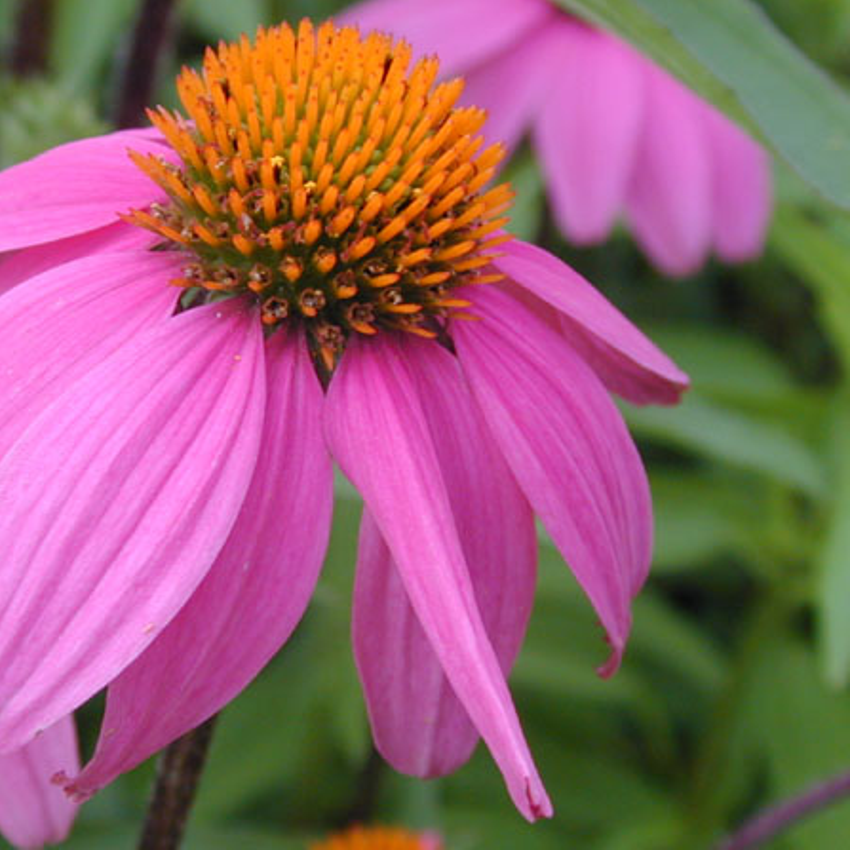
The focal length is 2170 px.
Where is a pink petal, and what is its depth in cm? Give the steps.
Location: (425, 539)
Edge pixels: (348, 345), (531, 816)
Size in the image = sqrt((531 - 348)**2 + (816 - 345)**2) = 505 px
True size ~ 4.2 cm
Distance from the camera = focal length * true size / size in the image = 2170 * 4.2 / 505 = 18.0 cm
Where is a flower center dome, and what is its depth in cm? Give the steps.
Location: (329, 185)
Edge pixels: (151, 113), (489, 253)
Size in the image = sqrt((489 - 151)**2 + (253 - 113)**2) = 366 px
True size ~ 3.4 cm
Distance from the camera = focal length * true size / size in the image = 2170 * 3.4 / 366 = 20.2 cm
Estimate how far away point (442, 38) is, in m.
0.340
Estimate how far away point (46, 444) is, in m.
0.177
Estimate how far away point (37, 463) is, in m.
0.176
